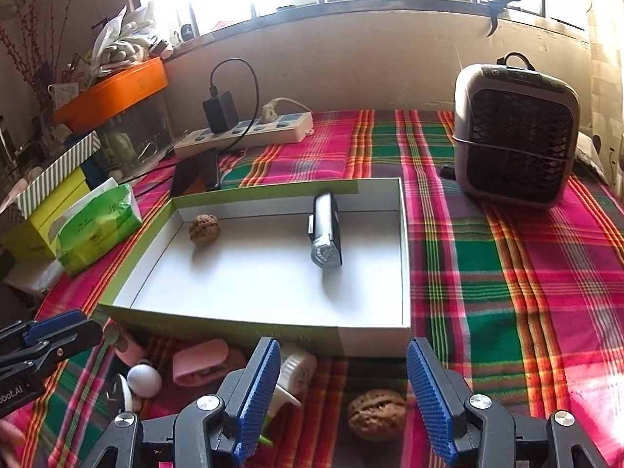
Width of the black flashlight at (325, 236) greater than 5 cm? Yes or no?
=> No
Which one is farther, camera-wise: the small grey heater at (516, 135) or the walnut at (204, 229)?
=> The walnut
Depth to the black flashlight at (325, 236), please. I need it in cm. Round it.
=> 21 cm
